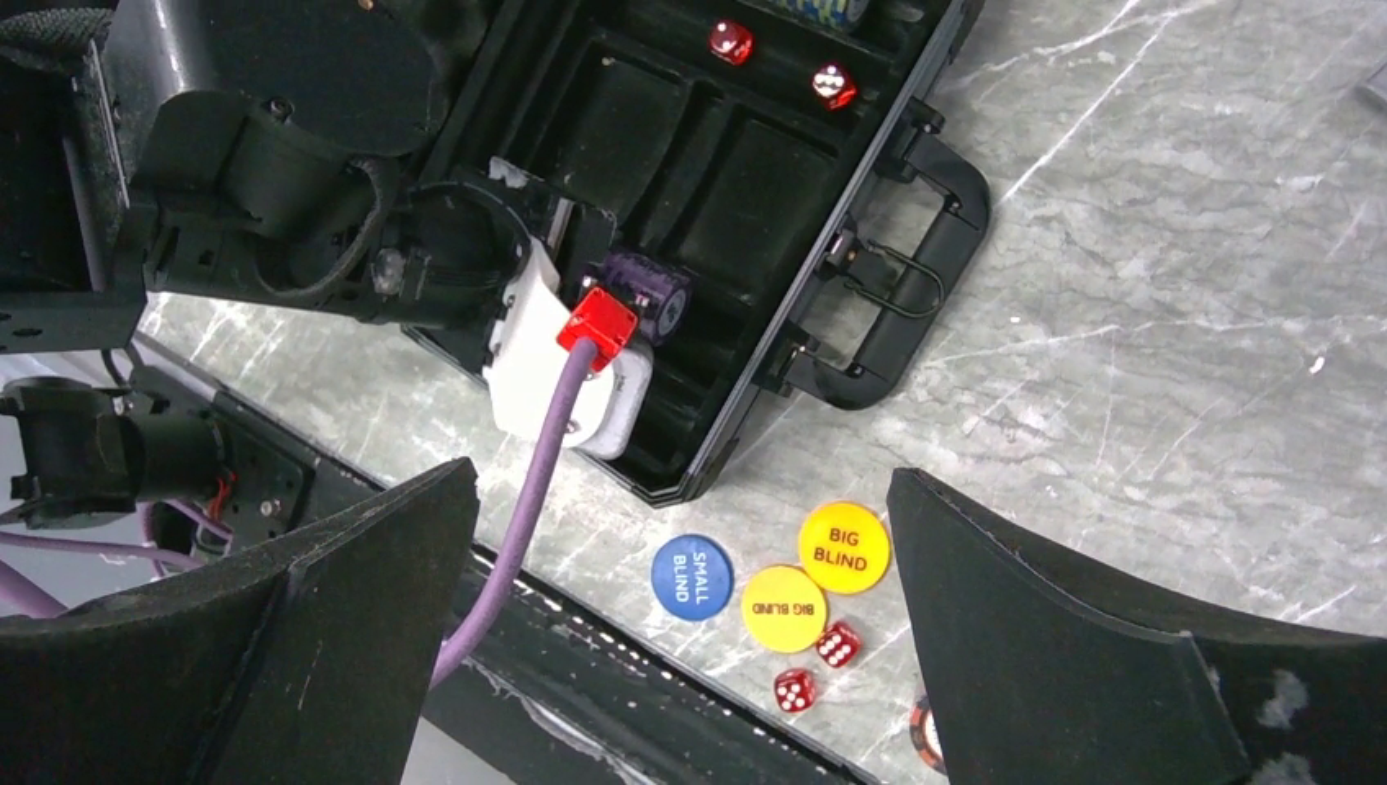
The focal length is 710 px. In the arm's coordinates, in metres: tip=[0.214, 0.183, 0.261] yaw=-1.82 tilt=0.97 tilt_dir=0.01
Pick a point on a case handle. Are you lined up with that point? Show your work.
Case handle: at (849, 388)
Where the gripper would land if it went straight down: (859, 445)
Error right in the picture ≈ 0.000 m
Error up in the picture ≈ 0.030 m
Picture right, in the arm's axes = (cos(yaw), sin(yaw)) = (cos(-1.82), sin(-1.82)) = (-0.247, -0.969)
Picture up, in the arm's axes = (-sin(yaw), cos(yaw)) = (0.969, -0.247)
Move = error right · picture right + error up · picture up = 0.000 · (-0.247, -0.969) + 0.030 · (0.969, -0.247) = (0.029, -0.007) m
Target = tip + move = (0.214, 0.183) + (0.029, -0.007) = (0.243, 0.176) m
Distance to move = √(0.029² + (-0.007)²) = 0.030 m
Lined up (within 0.02 m)? 0.030 ≥ 0.02, so no
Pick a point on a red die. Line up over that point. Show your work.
Red die: at (797, 679)
Where the gripper would land if it went straight down: (859, 445)
Error right in the picture ≈ -0.031 m
Error up in the picture ≈ -0.126 m
Picture right, in the arm's axes = (cos(yaw), sin(yaw)) = (cos(-1.82), sin(-1.82)) = (-0.247, -0.969)
Picture up, in the arm's axes = (-sin(yaw), cos(yaw)) = (0.969, -0.247)
Move = error right · picture right + error up · picture up = -0.031 · (-0.247, -0.969) + (-0.126) · (0.969, -0.247) = (-0.114, 0.061) m
Target = tip + move = (0.214, 0.183) + (-0.114, 0.061) = (0.100, 0.244) m
Distance to move = √((-0.114)² + 0.061²) = 0.129 m
Lined up already (within 0.02 m)? 0.129 ≥ 0.02, so no
